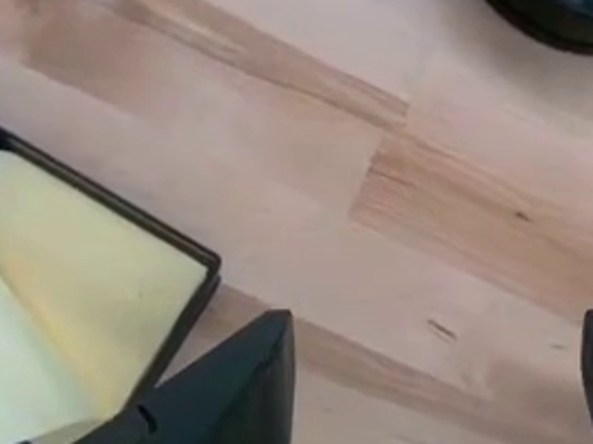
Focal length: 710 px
Estimate depth: the spot at pixel [149, 79]. A rough figure will do.
29 centimetres.
please estimate depth for the spot at pixel [114, 360]
A rough figure will do.
24 centimetres.
Camera-to-spot at pixel [9, 397] range? A rough figure will do.
21 centimetres.
